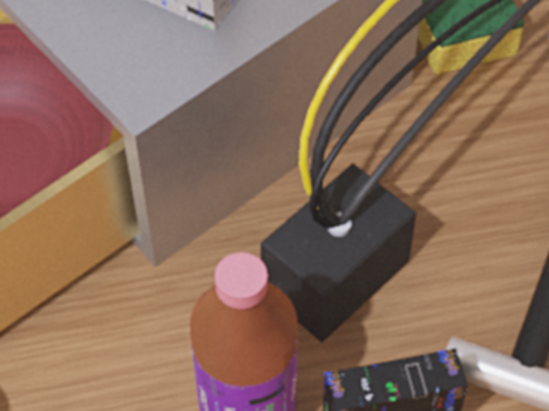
How much distance separates the camera from the box near [394, 401] (cm)? Just the number. 90.6
Work out how far the box near [394, 401] is from the surface at [235, 17]. Use cm. Just the number. 28.0
Depth of the surface at [421, 36] from the viewer (cm)? Just the number. 114.8
How much distance separates the camera from the surface at [169, 211] (cm)? Just the number. 100.0
Quick one: depth of the surface at [479, 27] (cm)? Just the number. 111.3
depth of the surface at [231, 317]
Use cm. Just the number. 82.3
